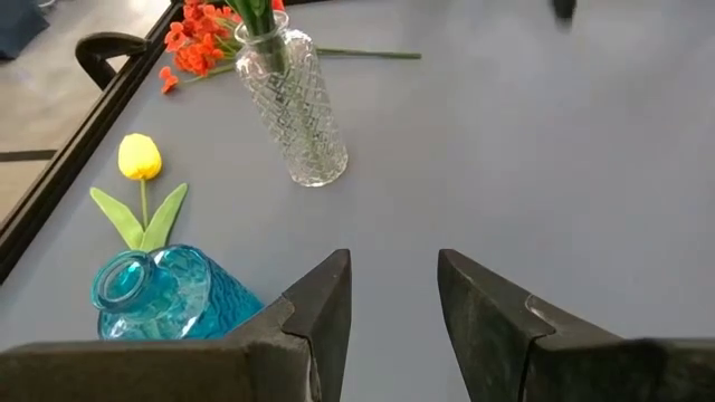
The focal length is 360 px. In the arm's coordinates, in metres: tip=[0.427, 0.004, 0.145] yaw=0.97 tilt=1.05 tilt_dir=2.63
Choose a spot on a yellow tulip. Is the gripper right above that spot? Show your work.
Yellow tulip: pixel (140, 156)
Going straight down, the gripper lands at: (416, 384)
Offset right in the picture ≈ -0.237 m
Offset up in the picture ≈ 0.198 m
Picture right, in the arm's axes = (cos(yaw), sin(yaw)) = (cos(0.97), sin(0.97)) = (0.565, 0.825)
Picture up, in the arm's axes = (-sin(yaw), cos(yaw)) = (-0.825, 0.565)
Move = offset right × picture right + offset up × picture up = -0.237 × (0.565, 0.825) + 0.198 × (-0.825, 0.565) = (-0.297, -0.084) m
Goal = tip + move = (0.427, 0.004) + (-0.297, -0.084) = (0.130, -0.080) m
Distance to move = √((-0.297)² + (-0.084)²) = 0.309 m
Lined up (within 0.02 m)? 0.309 ≥ 0.02, so no
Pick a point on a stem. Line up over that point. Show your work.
Stem: pixel (142, 185)
Going straight down, the gripper lands at: (416, 384)
Offset right in the picture ≈ -0.239 m
Offset up in the picture ≈ 0.178 m
Picture right, in the arm's axes = (cos(yaw), sin(yaw)) = (cos(0.97), sin(0.97)) = (0.565, 0.825)
Picture up, in the arm's axes = (-sin(yaw), cos(yaw)) = (-0.825, 0.565)
Move = offset right × picture right + offset up × picture up = -0.239 × (0.565, 0.825) + 0.178 × (-0.825, 0.565) = (-0.282, -0.097) m
Goal = tip + move = (0.427, 0.004) + (-0.282, -0.097) = (0.145, -0.093) m
Distance to move = √((-0.282)² + (-0.097)²) = 0.298 m
Already lined up (within 0.02 m)? 0.298 ≥ 0.02, so no
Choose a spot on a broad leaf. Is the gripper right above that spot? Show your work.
Broad leaf: pixel (115, 210)
Going straight down, the gripper lands at: (416, 384)
Offset right in the picture ≈ -0.250 m
Offset up in the picture ≈ 0.146 m
Picture right, in the arm's axes = (cos(yaw), sin(yaw)) = (cos(0.97), sin(0.97)) = (0.565, 0.825)
Picture up, in the arm's axes = (-sin(yaw), cos(yaw)) = (-0.825, 0.565)
Move = offset right × picture right + offset up × picture up = -0.250 × (0.565, 0.825) + 0.146 × (-0.825, 0.565) = (-0.262, -0.124) m
Goal = tip + move = (0.427, 0.004) + (-0.262, -0.124) = (0.165, -0.120) m
Distance to move = √((-0.262)² + (-0.124)²) = 0.290 m
Lined up (within 0.02 m)? 0.290 ≥ 0.02, so no
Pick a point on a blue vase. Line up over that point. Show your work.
Blue vase: pixel (168, 296)
Going straight down, the gripper lands at: (416, 384)
Offset right in the picture ≈ -0.114 m
Offset up in the picture ≈ 0.023 m
Picture right, in the arm's axes = (cos(yaw), sin(yaw)) = (cos(0.97), sin(0.97)) = (0.565, 0.825)
Picture up, in the arm's axes = (-sin(yaw), cos(yaw)) = (-0.825, 0.565)
Move = offset right × picture right + offset up × picture up = -0.114 × (0.565, 0.825) + 0.023 × (-0.825, 0.565) = (-0.083, -0.081) m
Goal = tip + move = (0.427, 0.004) + (-0.083, -0.081) = (0.344, -0.077) m
Distance to move = √((-0.083)² + (-0.081)²) = 0.116 m
Already lined up (within 0.02 m)? 0.116 ≥ 0.02, so no
